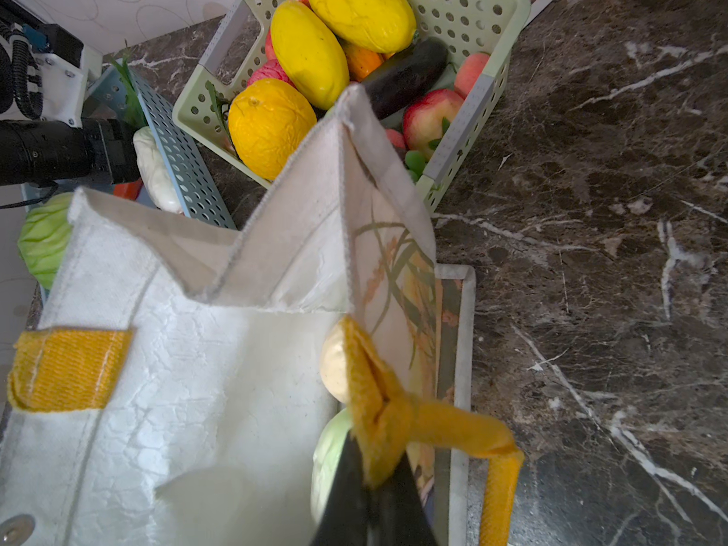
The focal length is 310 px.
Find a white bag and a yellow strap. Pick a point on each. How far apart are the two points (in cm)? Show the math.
White bag: at (182, 466), depth ≈ 20.7 cm
Yellow strap: at (68, 364), depth ≈ 15.3 cm
Gap in the image plane ≈ 8.3 cm
Depth gap = 20.7 - 15.3 = 5.4 cm
Total distance = sqrt(gap in the image plane^2 + depth gap^2) = sqrt(8.3^2 + 5.4^2) = 9.9 cm
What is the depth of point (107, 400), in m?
0.17
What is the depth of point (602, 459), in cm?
22.5
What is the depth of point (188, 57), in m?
0.48
